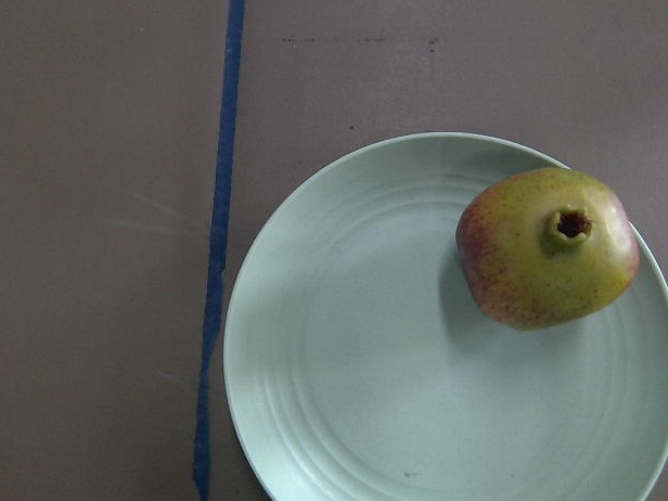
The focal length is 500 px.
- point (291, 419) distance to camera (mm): 269
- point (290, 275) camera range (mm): 278
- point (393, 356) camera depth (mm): 277
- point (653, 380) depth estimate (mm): 252
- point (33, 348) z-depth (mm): 296
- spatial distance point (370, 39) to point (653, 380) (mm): 251
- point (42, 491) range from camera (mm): 281
